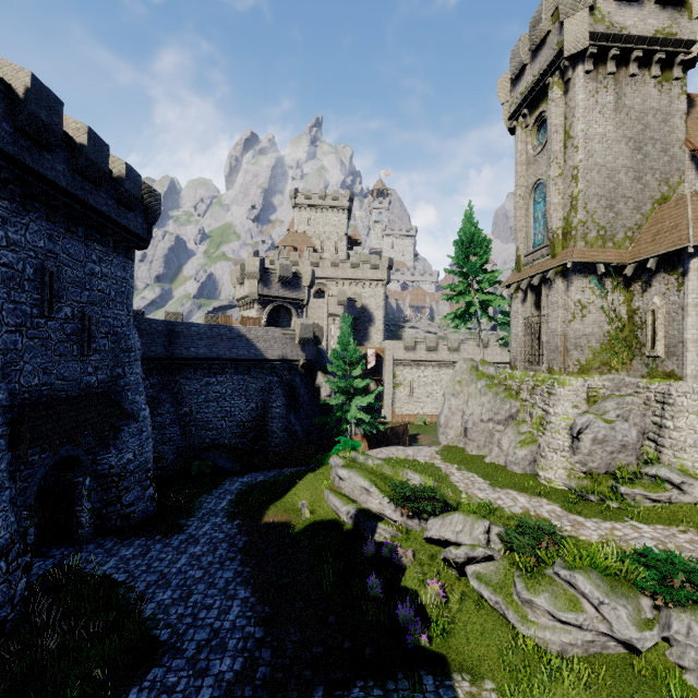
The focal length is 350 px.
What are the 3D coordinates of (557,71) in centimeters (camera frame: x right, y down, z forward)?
(1130, -1501, 1888)

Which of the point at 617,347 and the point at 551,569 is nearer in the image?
the point at 551,569

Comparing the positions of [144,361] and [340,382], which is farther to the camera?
[340,382]

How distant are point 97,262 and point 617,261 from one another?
80.9 ft

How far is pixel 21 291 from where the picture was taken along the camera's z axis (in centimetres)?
1182

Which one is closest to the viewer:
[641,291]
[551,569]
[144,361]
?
[551,569]

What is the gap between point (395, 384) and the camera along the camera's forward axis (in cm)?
4712

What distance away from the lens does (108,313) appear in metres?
16.5

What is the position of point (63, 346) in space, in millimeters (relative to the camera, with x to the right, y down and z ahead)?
(-11268, -108, 13789)

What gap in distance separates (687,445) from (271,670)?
16.7 m

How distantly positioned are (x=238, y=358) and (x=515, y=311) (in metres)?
20.1

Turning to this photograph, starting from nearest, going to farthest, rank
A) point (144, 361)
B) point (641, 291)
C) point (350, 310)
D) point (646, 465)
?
point (646, 465)
point (641, 291)
point (144, 361)
point (350, 310)

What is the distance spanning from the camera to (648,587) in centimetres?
916

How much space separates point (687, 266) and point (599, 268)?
3192mm

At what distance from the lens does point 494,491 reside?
1563 cm

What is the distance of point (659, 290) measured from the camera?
16141 millimetres

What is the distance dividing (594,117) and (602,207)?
4.65 meters

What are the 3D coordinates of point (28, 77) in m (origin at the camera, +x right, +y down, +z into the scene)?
(-9.92, -8.40, 10.82)

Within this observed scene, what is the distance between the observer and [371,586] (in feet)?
40.3

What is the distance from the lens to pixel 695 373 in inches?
575

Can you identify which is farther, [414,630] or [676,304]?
[676,304]

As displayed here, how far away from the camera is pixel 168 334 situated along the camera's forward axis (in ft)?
79.4

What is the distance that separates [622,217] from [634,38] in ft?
28.7
